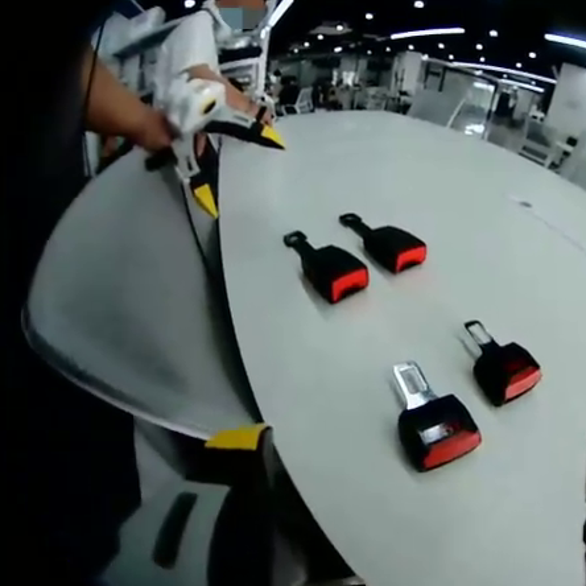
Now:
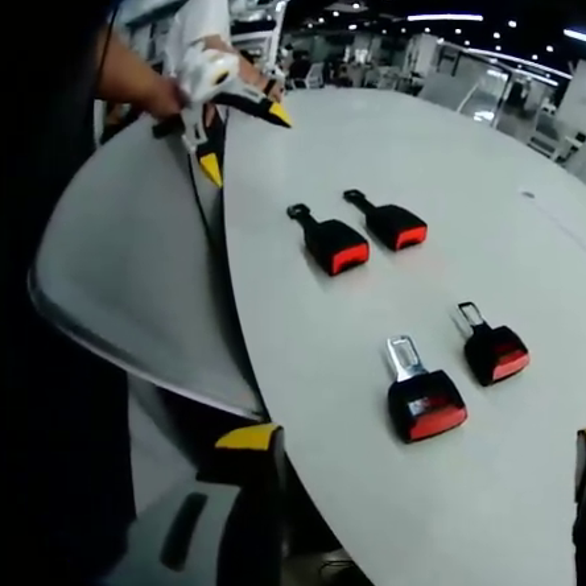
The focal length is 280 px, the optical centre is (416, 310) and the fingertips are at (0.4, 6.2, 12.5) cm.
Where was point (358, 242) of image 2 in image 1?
[357, 267]
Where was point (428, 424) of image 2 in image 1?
[441, 451]
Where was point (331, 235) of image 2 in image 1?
[329, 261]
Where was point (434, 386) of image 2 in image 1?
[446, 411]
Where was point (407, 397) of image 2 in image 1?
[418, 426]
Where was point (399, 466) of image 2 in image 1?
[413, 494]
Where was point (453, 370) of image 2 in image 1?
[463, 393]
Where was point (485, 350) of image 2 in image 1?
[495, 369]
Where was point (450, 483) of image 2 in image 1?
[468, 509]
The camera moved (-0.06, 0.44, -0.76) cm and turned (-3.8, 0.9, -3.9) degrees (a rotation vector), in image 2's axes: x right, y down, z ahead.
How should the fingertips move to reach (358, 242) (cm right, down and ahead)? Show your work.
Same point in image 1: (357, 267)
Lens distortion: small
Without the rotation = (357, 267) rotated by (3.8, -0.9, 3.9) degrees = (355, 243)
Disparity in x = 355 - 358 = -3 px, too small to triangulate
Estimated depth: about 28.2 cm
Right of the camera: about -6.1 cm
Down from the camera: about -7.2 cm
Offset = (right, down, depth) - fingertips = (-6.1, -7.2, 28.2) - (0.4, 6.2, 12.5) = (-6.5, -13.4, 15.7) cm
Would the fingertips close on that exact spot? no
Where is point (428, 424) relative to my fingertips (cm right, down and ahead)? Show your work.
Same point in image 1: (441, 451)
Lens distortion: too large to triangulate
Estimated depth: about 19.1 cm
Right of the camera: about 0.8 cm
Down from the camera: about 8.2 cm
Offset = (right, down, depth) - fingertips = (0.8, 8.2, 19.1) - (0.4, 6.2, 12.5) = (0.4, 2.0, 6.6) cm
Would the fingertips close on that exact spot? no
